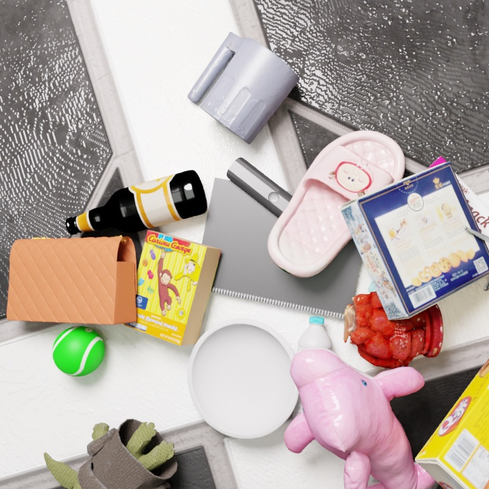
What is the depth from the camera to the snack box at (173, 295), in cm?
79.9
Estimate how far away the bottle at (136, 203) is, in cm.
80.6
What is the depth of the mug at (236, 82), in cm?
79.0
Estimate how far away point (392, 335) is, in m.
0.713
